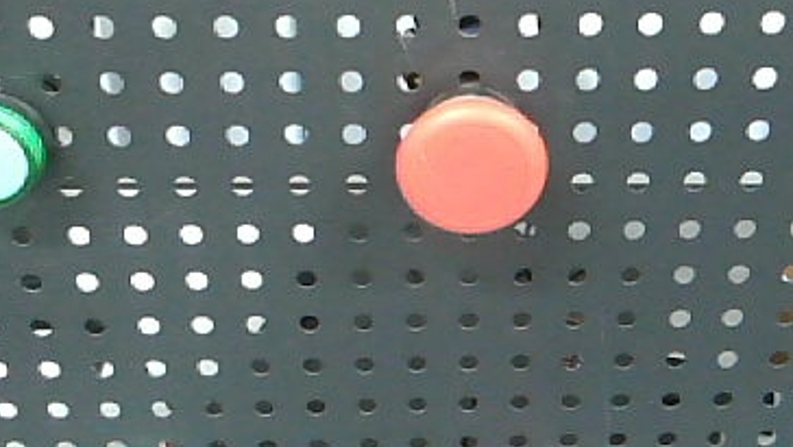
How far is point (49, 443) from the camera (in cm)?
34.1
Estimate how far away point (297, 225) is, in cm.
30.5
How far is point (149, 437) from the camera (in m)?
0.339
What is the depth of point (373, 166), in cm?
29.8
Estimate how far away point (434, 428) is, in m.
0.338
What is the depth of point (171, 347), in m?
0.322
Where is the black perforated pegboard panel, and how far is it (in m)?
(240, 182), 0.298 m
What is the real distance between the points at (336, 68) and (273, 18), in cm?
2.1
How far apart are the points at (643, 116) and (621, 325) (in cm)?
6.9
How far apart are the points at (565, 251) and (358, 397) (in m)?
0.081
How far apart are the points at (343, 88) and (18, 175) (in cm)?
8.8
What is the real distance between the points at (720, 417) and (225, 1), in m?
0.200
